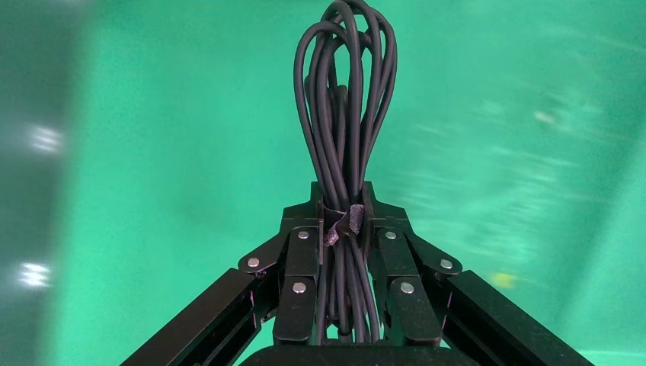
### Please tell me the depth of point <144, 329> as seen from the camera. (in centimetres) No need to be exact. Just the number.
25

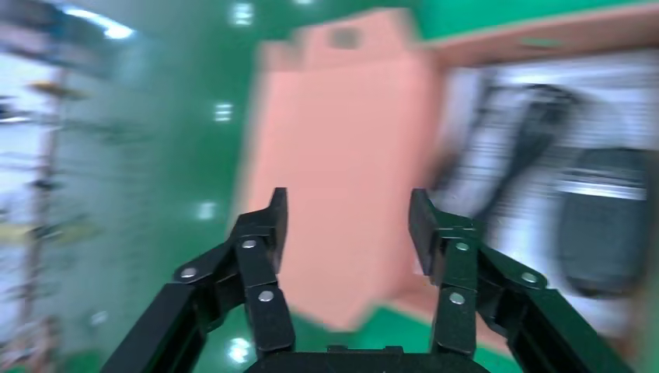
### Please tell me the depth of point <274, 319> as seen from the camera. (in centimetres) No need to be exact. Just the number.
9

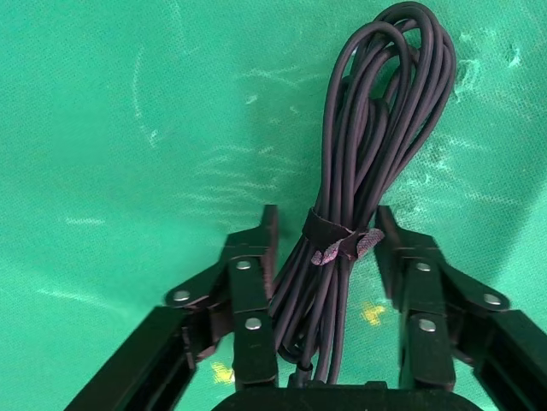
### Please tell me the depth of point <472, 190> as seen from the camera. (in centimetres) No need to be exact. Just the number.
16

